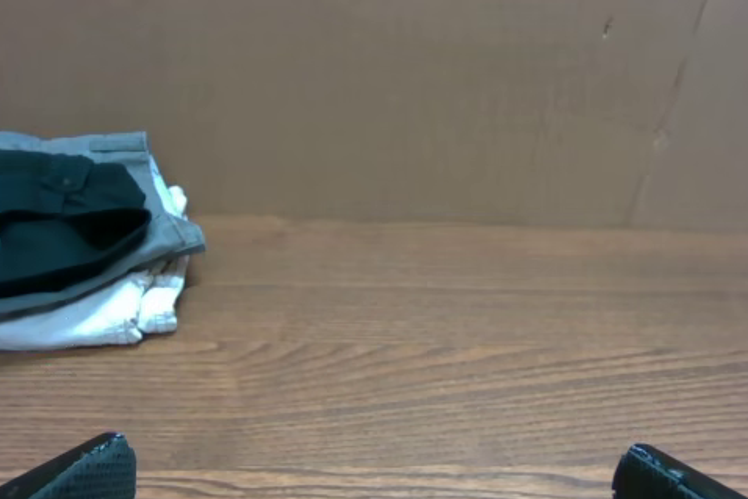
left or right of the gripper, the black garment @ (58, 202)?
left
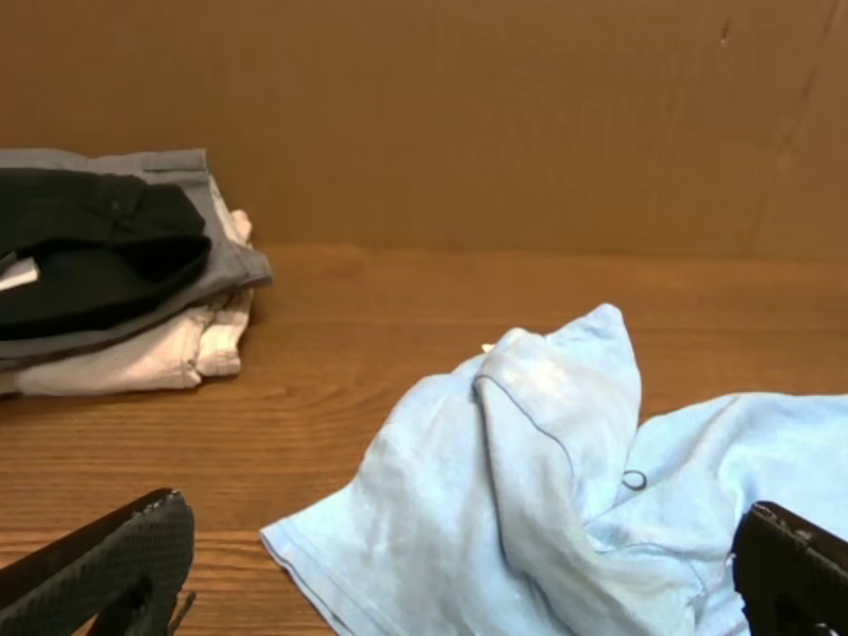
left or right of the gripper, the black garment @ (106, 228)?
left
